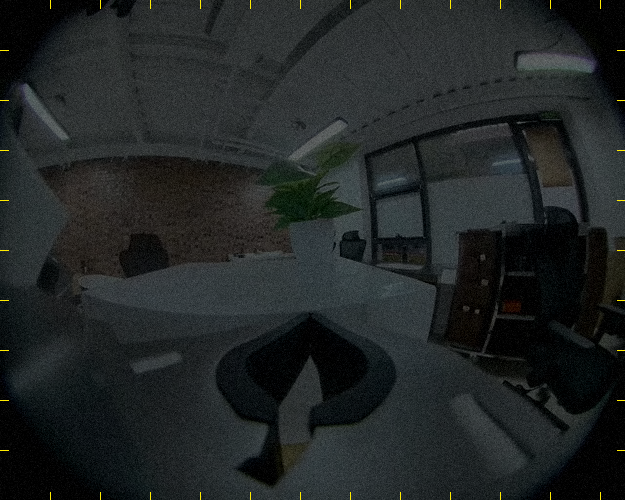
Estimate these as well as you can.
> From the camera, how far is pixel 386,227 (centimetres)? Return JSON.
{"value_cm": 238}
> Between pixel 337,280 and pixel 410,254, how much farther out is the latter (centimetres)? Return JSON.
{"value_cm": 187}
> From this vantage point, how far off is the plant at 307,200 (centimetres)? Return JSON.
{"value_cm": 30}
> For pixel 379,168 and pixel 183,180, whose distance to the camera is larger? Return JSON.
{"value": "pixel 379,168"}
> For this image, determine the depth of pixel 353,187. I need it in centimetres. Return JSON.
{"value_cm": 252}
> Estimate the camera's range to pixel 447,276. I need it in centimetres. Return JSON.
{"value_cm": 121}
